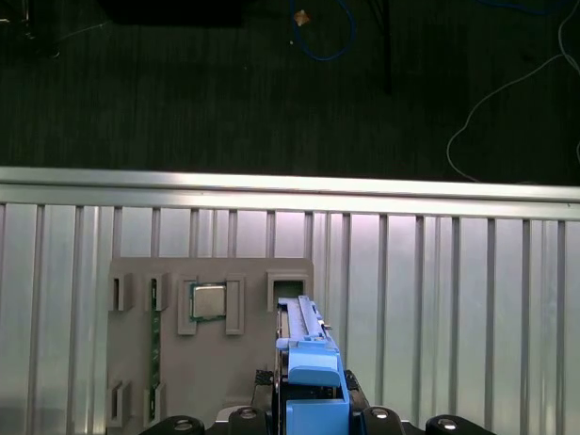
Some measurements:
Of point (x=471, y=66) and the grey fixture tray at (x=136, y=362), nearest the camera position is the grey fixture tray at (x=136, y=362).
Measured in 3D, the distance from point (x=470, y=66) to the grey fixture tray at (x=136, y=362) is 1355 mm.
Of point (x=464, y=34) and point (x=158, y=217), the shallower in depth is point (x=158, y=217).
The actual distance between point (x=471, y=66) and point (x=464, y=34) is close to 113 mm.
